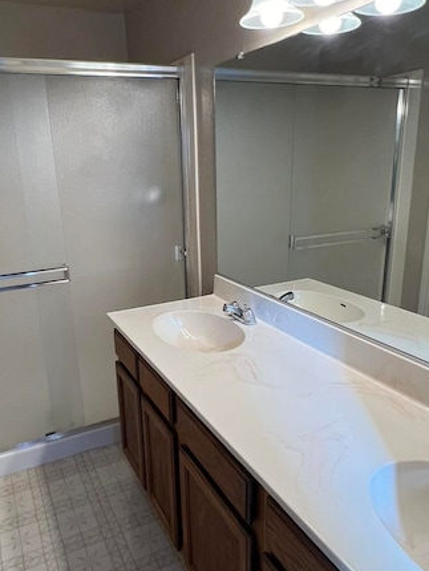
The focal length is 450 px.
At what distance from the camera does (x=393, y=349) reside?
1263 millimetres

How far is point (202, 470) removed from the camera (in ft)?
4.11

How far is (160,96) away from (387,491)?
1898mm

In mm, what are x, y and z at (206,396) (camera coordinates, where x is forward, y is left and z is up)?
(1225, 27, -303)

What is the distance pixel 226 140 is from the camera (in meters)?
1.94

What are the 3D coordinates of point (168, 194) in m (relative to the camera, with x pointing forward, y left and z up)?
(2.28, 0.25, 0.47)

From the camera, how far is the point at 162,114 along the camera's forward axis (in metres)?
2.17

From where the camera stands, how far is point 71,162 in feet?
6.71

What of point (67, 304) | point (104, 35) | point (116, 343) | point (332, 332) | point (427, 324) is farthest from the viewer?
point (104, 35)

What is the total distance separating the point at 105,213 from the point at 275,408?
1401mm

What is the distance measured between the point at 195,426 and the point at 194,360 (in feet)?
0.81

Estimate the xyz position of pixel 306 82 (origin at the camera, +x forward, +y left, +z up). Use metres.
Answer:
(1.58, -0.31, 0.70)

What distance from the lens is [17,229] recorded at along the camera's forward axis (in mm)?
2001

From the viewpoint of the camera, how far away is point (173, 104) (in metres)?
2.16

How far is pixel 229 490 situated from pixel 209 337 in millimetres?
838

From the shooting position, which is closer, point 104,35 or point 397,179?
point 397,179

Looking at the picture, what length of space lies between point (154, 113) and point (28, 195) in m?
0.72

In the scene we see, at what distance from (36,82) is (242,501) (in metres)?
1.84

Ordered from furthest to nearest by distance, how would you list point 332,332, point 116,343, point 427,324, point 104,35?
point 104,35
point 116,343
point 332,332
point 427,324

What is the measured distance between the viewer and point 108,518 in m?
1.88

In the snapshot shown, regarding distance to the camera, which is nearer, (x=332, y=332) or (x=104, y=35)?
(x=332, y=332)

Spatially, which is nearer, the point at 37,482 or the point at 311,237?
the point at 311,237

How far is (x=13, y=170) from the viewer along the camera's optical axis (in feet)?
6.36
